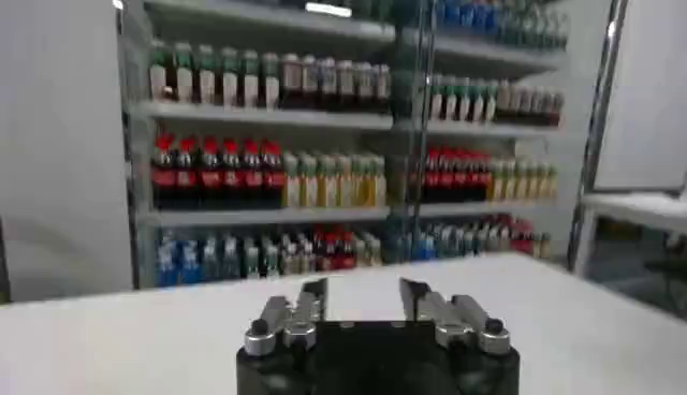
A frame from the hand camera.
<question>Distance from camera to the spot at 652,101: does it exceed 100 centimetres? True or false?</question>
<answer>true</answer>
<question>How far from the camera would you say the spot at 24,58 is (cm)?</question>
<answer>141.3</answer>
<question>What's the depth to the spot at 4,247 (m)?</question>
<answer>1.525</answer>
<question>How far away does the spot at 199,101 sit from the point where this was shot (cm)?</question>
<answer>119.2</answer>
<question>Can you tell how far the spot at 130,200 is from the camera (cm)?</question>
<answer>104.6</answer>
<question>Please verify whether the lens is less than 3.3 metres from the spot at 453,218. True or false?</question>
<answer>true</answer>
